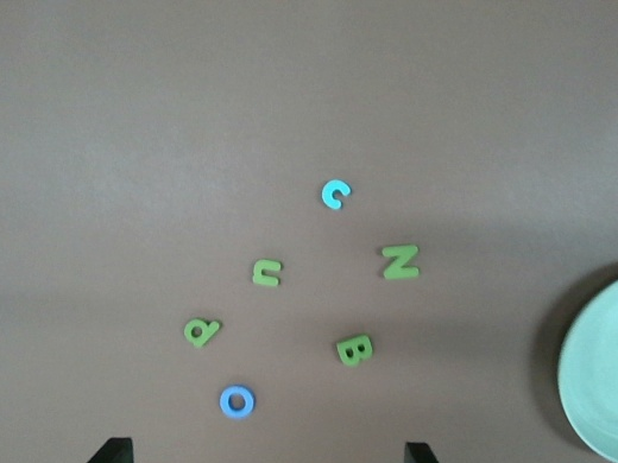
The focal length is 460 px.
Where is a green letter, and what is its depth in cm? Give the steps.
Position in the image: (354, 349)
Edge pixels: (340, 356), (371, 345)
Size in pixels = √((371 − 340)² + (356 − 345)²) = 33 px
True size ≈ 3.0 cm
Distance from the camera = focal length × true size ÷ size in pixels = 460 × 3.0 ÷ 33 = 41.8 cm
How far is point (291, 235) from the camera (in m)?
0.42
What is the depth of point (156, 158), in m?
0.41
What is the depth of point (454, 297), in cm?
42.9
